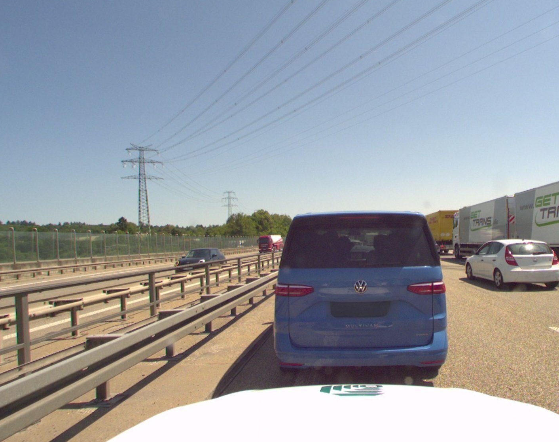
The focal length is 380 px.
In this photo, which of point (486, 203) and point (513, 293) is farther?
point (486, 203)

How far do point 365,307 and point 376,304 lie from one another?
122mm

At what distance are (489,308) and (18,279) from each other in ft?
104

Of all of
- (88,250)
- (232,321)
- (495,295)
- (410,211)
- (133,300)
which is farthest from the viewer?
(88,250)

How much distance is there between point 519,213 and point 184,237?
48163 mm

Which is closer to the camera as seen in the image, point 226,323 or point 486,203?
point 226,323

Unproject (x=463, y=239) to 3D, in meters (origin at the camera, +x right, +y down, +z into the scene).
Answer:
(12.94, 1.27, 24.82)

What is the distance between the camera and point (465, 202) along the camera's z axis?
80.5ft

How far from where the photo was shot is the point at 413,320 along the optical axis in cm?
365

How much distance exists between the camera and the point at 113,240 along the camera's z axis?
4243 centimetres

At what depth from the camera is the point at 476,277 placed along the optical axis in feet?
44.4

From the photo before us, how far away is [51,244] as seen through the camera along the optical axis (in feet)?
114

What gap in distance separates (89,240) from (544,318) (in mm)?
38927

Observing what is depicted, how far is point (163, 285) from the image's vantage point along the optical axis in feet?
31.2

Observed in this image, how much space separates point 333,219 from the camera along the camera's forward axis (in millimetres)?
4102

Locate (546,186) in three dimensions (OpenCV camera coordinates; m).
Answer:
(10.77, -1.41, 13.86)

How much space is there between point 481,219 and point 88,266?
105 ft

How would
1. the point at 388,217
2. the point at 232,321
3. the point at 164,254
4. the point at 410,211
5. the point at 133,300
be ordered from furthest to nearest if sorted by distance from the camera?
the point at 164,254, the point at 133,300, the point at 232,321, the point at 410,211, the point at 388,217

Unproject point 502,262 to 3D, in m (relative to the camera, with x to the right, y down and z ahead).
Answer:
(6.60, 1.19, 10.30)

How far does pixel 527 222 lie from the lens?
15.6m

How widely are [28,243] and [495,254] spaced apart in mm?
32621

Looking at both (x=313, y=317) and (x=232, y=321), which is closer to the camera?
(x=313, y=317)

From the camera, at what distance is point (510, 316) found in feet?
21.7
